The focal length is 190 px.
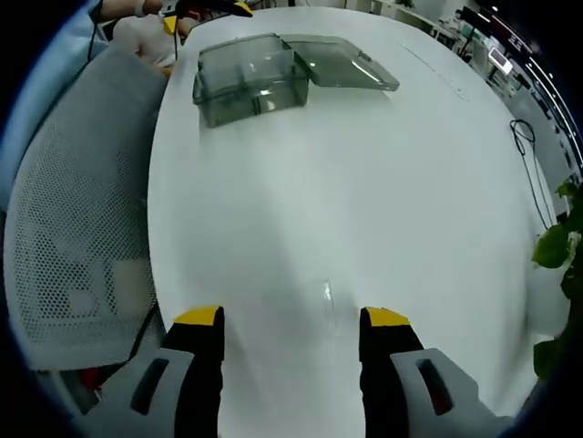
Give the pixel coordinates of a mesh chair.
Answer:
(82, 210)

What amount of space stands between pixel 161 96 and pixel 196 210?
272 mm

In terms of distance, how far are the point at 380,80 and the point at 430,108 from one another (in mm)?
102

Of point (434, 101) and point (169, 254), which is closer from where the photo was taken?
point (169, 254)

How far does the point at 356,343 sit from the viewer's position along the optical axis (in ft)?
0.399

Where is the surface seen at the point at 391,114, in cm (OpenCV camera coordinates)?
(12.1, -13.2, 18.6)

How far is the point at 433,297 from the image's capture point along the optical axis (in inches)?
5.06

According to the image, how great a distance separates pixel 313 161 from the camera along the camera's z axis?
164 mm

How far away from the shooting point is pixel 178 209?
0.153 meters

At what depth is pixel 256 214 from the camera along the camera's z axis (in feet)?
0.495

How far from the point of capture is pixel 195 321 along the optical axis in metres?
0.081

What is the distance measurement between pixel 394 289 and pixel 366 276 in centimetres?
2.9

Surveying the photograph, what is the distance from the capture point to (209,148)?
0.171m

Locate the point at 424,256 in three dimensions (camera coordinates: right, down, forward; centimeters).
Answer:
(11.6, 3.0, 13.9)

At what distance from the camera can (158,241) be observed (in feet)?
0.476

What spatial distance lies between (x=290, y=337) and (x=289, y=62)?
26.6 cm

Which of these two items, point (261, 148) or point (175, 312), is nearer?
point (175, 312)

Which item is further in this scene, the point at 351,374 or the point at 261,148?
the point at 261,148
